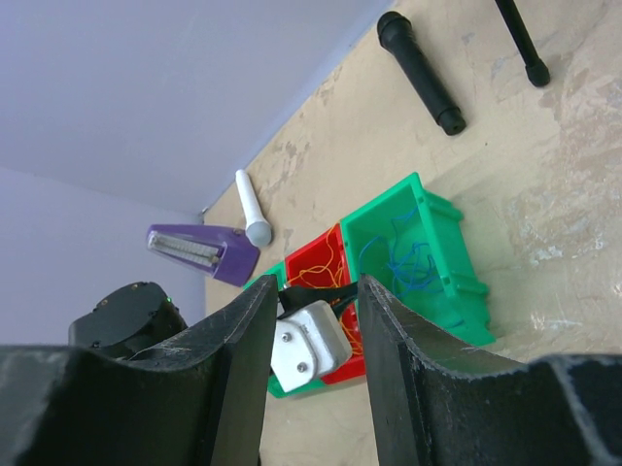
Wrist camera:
Relative to the gripper, the green plastic bin @ (452, 301) is on the right.
The gripper's remaining advance to be level with the green plastic bin @ (452, 301) is 9.6 cm.
